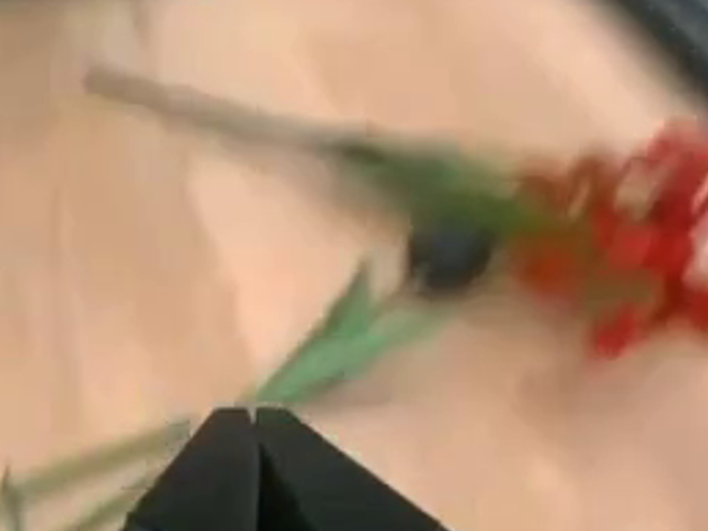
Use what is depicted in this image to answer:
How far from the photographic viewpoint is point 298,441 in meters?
0.094

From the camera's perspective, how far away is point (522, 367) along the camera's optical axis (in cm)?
41.5

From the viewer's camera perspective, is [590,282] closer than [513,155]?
Yes

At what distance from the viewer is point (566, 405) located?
15.94 inches

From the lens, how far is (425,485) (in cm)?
37.0

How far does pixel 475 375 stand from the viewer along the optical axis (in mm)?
409

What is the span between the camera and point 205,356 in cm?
39.6

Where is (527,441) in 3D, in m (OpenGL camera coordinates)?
(0.070, -0.074, -0.391)

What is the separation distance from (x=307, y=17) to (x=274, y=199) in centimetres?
16.6

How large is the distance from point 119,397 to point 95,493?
0.047 m

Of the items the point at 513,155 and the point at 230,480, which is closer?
the point at 230,480

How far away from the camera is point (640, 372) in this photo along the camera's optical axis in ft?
1.383

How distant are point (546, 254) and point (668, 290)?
0.159ft

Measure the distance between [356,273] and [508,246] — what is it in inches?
2.76

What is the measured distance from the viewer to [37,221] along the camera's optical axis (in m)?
0.435

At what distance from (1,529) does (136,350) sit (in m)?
0.100

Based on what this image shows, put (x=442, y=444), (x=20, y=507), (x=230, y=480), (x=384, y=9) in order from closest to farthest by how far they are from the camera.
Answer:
1. (x=230, y=480)
2. (x=20, y=507)
3. (x=442, y=444)
4. (x=384, y=9)

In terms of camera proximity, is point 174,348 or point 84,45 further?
point 84,45

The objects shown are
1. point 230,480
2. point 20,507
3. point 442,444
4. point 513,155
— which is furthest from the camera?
point 513,155

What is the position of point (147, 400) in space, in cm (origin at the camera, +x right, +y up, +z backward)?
(-9.0, -5.9, -37.6)

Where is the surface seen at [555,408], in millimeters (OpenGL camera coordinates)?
(83, -61, -403)

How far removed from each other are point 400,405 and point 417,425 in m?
0.011

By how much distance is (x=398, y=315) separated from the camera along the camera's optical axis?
1.396 feet
